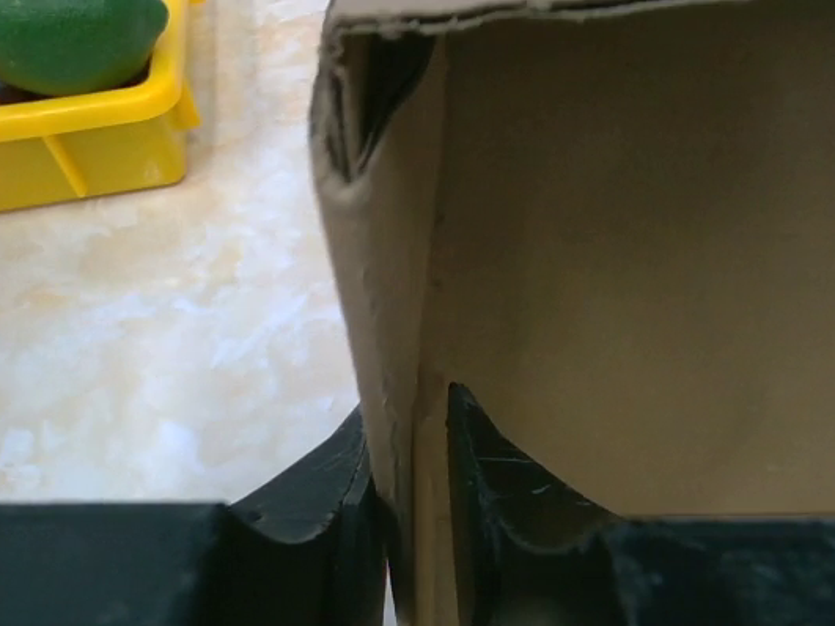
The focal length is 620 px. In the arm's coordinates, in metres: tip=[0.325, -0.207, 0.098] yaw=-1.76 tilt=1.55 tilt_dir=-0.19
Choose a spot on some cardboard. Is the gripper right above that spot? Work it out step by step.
Cardboard: pixel (661, 337)
Going straight down, the gripper lands at: (426, 529)
Gap right in the picture ≈ 0.067 m
Gap up in the picture ≈ 0.026 m
Picture right, in the arm's axes = (cos(yaw), sin(yaw)) = (cos(-1.76), sin(-1.76)) = (-0.188, -0.982)
Picture up, in the arm's axes = (-sin(yaw), cos(yaw)) = (0.982, -0.188)
Move = gap right · picture right + gap up · picture up = 0.067 · (-0.188, -0.982) + 0.026 · (0.982, -0.188) = (0.013, -0.071) m
New position = tip + move = (0.325, -0.207) + (0.013, -0.071) = (0.338, -0.278) m
Length of the move = √(0.013² + (-0.071)²) = 0.072 m
Lined up (within 0.02 m)? 0.072 ≥ 0.02, so no
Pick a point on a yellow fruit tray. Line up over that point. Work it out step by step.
Yellow fruit tray: pixel (49, 151)
Going straight down, the gripper lands at: (426, 529)
Gap right in the picture ≈ -0.179 m
Gap up in the picture ≈ 0.165 m
Picture right, in the arm's axes = (cos(yaw), sin(yaw)) = (cos(-1.76), sin(-1.76)) = (-0.188, -0.982)
Picture up, in the arm's axes = (-sin(yaw), cos(yaw)) = (0.982, -0.188)
Move = gap right · picture right + gap up · picture up = -0.179 · (-0.188, -0.982) + 0.165 · (0.982, -0.188) = (0.196, 0.145) m
New position = tip + move = (0.325, -0.207) + (0.196, 0.145) = (0.521, -0.062) m
Length of the move = √(0.196² + 0.145²) = 0.244 m
Already lined up (within 0.02 m)? 0.244 ≥ 0.02, so no
